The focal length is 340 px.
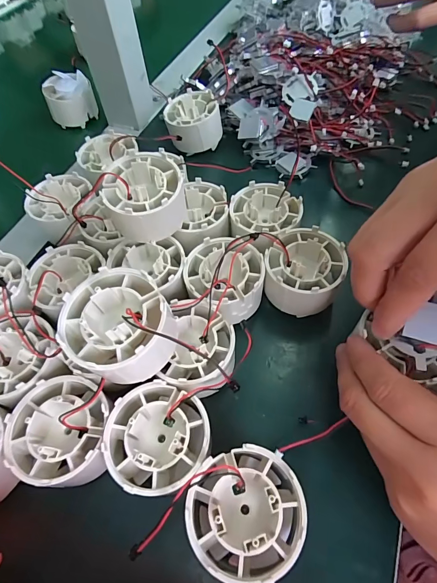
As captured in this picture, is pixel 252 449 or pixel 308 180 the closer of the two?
pixel 252 449

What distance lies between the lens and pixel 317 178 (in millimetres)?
317

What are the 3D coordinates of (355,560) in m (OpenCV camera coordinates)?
(0.066, 0.129, 0.165)

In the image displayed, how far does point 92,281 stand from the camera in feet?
0.568

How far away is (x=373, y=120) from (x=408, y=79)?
0.100 meters

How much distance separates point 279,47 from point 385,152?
146 millimetres

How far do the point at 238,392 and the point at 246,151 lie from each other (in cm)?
23.5

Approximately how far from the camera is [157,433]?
0.590ft

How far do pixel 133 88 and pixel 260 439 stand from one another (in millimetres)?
347

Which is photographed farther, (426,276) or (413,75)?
(413,75)

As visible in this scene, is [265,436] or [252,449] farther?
[265,436]

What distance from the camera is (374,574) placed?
16.1cm

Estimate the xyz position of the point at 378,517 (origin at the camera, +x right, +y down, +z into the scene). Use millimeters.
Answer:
(81, 114, 173)

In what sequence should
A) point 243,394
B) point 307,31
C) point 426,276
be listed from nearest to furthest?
point 426,276
point 243,394
point 307,31

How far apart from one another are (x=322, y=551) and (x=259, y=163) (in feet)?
0.967

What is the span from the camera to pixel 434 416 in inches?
5.41

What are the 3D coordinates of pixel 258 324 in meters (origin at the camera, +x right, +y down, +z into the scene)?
(0.027, 0.023, 0.232)

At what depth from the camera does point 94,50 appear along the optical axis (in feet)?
1.065

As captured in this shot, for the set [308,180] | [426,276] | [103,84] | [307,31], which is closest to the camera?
[426,276]

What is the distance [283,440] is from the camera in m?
0.194

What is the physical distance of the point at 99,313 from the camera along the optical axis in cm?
17.1

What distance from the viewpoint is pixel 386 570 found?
16.2 cm

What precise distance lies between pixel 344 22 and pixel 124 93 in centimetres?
31.6
